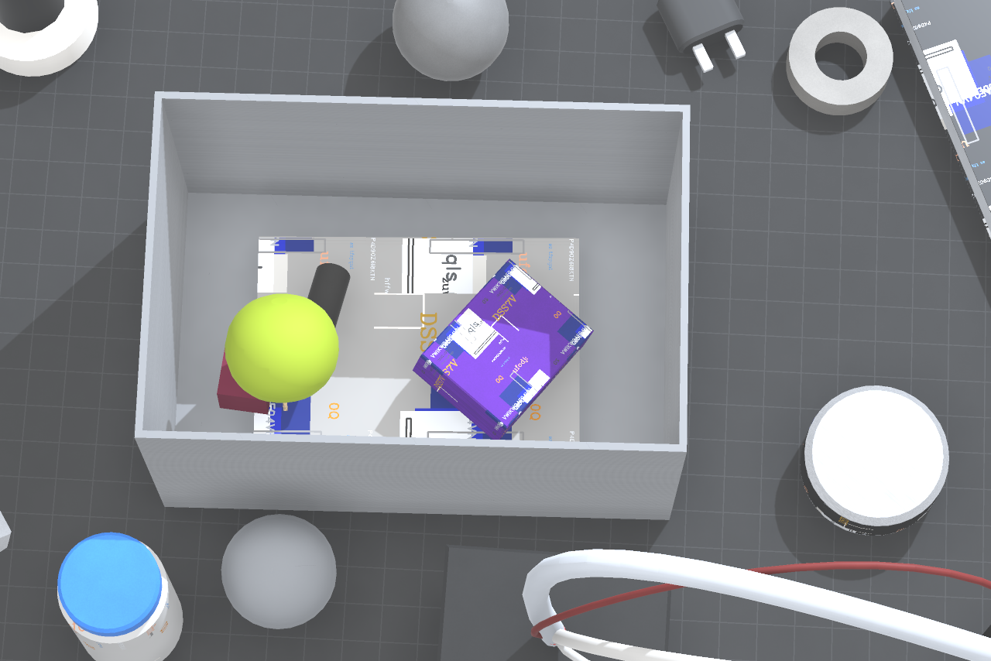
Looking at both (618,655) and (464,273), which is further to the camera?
(464,273)

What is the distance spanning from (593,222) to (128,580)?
1.240 feet

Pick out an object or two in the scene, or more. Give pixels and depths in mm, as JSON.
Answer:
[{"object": "box", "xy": [502, 350], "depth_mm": 1865}, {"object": "jar", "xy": [119, 599], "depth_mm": 1758}]

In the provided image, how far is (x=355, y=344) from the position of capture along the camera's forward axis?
1901mm

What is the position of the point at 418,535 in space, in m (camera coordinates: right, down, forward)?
(-0.046, 0.121, 1.891)

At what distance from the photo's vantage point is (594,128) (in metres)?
1.815

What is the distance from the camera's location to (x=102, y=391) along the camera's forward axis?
1.914 metres

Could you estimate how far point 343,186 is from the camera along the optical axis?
75.88 inches

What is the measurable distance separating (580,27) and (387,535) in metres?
0.343

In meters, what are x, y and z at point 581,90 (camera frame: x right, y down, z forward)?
(0.053, -0.148, 1.968)

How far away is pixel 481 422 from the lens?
186.9 centimetres

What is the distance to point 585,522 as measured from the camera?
74.54 inches

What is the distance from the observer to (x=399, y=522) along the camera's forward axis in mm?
1893

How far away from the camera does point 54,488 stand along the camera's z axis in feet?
6.226

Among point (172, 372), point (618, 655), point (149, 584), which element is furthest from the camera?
point (172, 372)

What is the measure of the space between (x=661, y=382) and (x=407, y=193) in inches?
7.58

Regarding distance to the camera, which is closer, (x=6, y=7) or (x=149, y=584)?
(x=149, y=584)

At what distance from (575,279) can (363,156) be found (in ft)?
0.492
